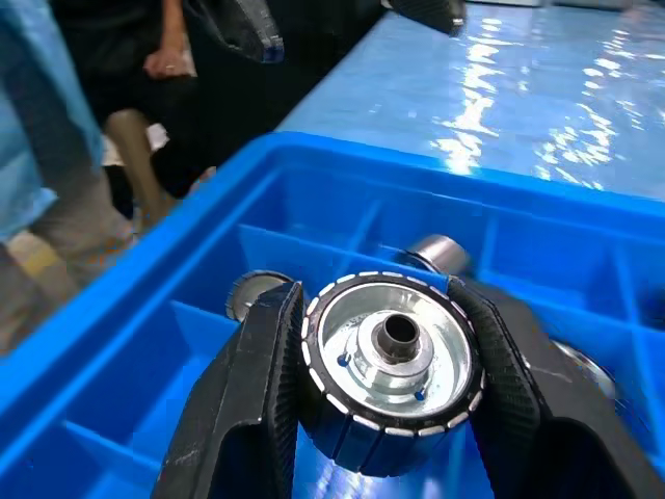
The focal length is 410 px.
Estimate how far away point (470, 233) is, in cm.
19.1
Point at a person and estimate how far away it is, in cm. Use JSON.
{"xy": [157, 61], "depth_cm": 90.7}
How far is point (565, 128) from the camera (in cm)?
35.3
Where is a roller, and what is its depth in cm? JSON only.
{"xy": [391, 349], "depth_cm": 7.2}
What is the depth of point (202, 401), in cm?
6.3
